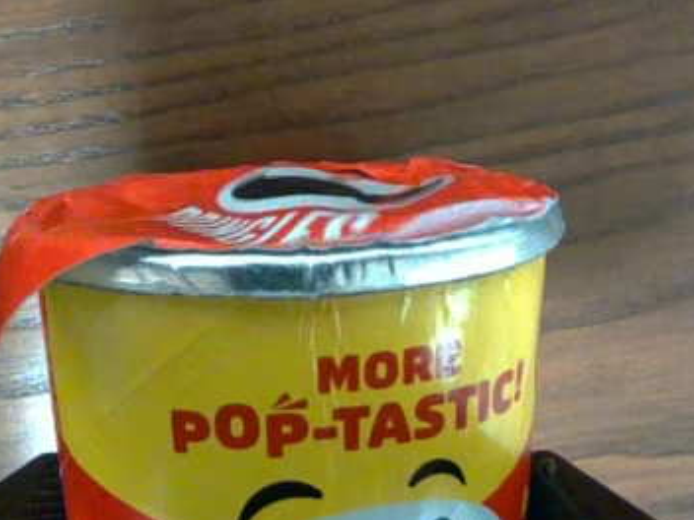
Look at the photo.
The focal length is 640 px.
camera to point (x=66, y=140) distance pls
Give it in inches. 4.5
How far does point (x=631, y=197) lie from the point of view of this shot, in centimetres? 12.6
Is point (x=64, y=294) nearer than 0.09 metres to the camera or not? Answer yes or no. Yes
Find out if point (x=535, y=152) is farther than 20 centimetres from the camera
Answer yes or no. No
